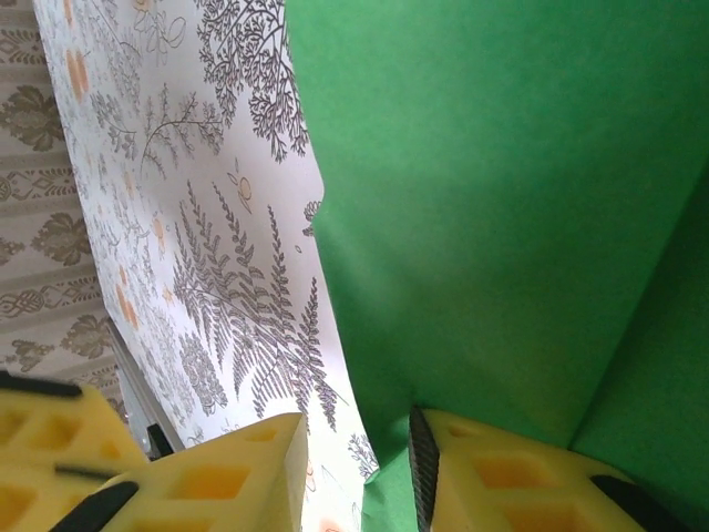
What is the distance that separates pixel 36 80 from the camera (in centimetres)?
46.2

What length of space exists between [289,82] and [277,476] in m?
0.09

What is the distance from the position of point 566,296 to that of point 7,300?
2.097 ft

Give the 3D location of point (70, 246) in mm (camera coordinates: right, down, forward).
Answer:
(-361, -24, 537)

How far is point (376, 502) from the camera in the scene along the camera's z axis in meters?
0.11

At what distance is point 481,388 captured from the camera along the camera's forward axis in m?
0.08

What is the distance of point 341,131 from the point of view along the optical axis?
93 mm

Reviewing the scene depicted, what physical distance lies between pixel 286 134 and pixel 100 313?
0.58 m

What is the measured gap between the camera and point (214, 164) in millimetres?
158

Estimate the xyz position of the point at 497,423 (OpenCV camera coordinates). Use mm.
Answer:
(26, 29, 79)

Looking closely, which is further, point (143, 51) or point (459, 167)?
point (143, 51)

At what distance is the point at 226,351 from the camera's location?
0.20m

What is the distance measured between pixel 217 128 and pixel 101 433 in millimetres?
100

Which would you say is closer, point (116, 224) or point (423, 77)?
point (423, 77)

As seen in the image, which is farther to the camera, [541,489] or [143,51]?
[143,51]

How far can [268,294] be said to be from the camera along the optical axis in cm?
14.8

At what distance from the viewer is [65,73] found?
36.1 centimetres

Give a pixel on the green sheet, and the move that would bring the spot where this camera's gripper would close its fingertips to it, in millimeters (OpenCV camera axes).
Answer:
(499, 200), offset (21, -46, -26)
